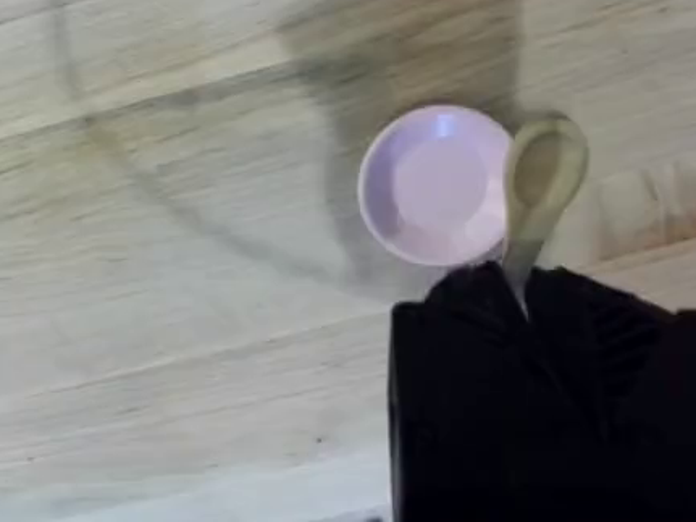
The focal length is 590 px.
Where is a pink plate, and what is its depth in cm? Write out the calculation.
Position in the image: (430, 181)
Endpoints: (428, 263), (437, 105)
Span in pixels = sqrt((437 - 428)**2 + (263 - 105)**2) = 158 px
Physical span ~ 7.6 cm
Depth = focal length * physical span / span in pixels = 590 * 7.6 / 158 = 28.4 cm
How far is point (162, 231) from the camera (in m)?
0.288
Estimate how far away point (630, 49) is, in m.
0.263
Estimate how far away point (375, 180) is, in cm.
27.2
